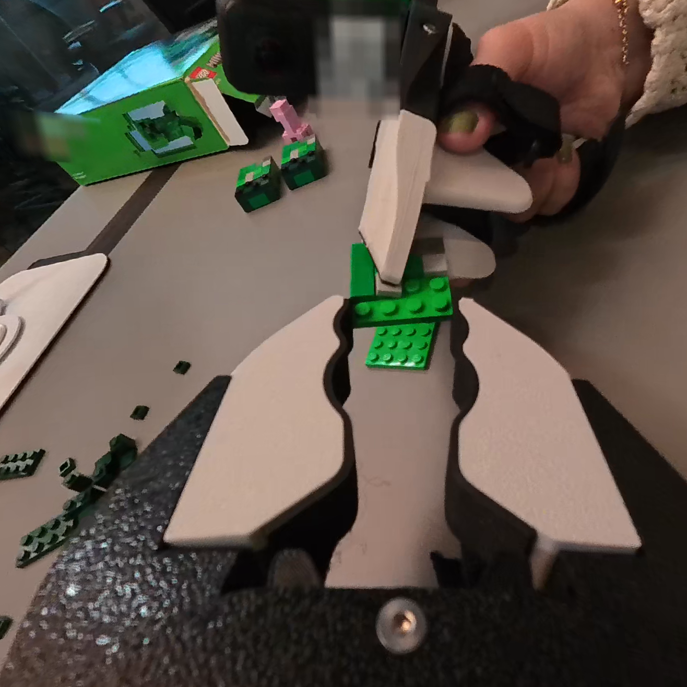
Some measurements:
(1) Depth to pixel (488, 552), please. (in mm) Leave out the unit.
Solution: 71
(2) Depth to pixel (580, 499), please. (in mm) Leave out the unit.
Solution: 64
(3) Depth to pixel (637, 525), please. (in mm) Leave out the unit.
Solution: 60
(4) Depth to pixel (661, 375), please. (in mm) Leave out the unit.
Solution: 147
